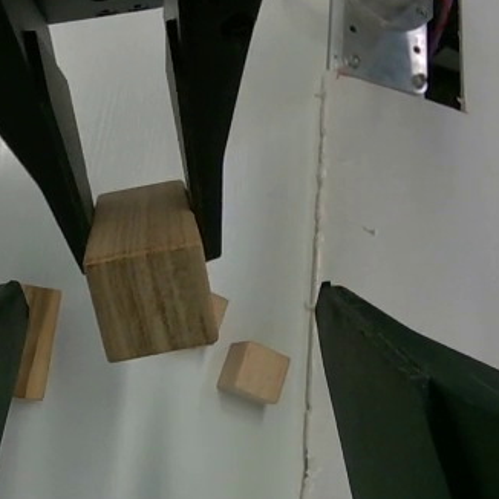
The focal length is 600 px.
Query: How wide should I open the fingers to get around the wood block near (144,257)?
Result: Approximately 3.0 cm
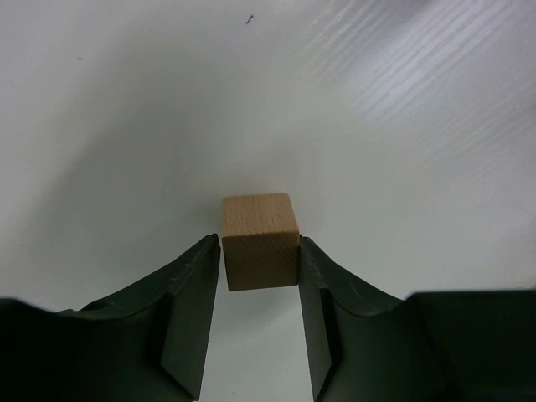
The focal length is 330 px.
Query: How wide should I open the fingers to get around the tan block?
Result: Approximately 3.0 cm
